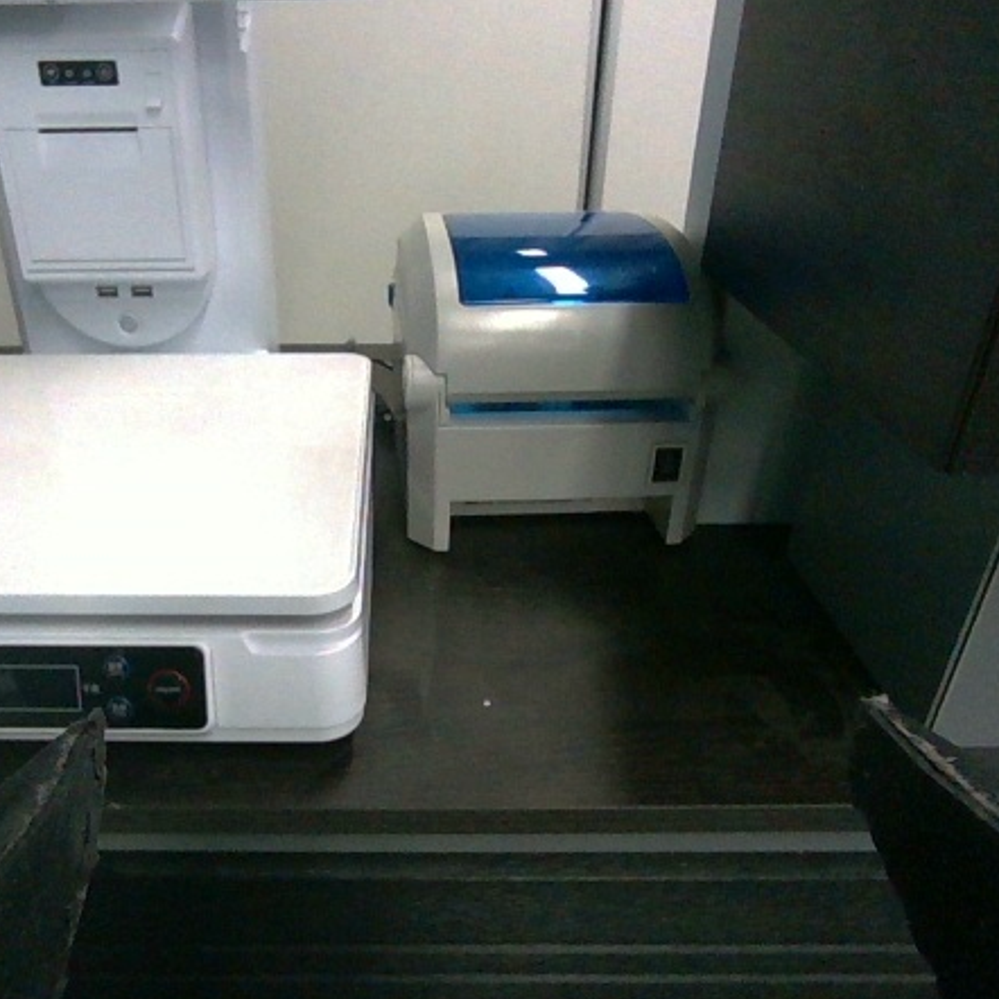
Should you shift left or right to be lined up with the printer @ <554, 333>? Right.
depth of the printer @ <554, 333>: 0.485 m.
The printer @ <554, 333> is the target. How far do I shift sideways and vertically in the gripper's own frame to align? Right: 0.076 m, down: 0.079 m.
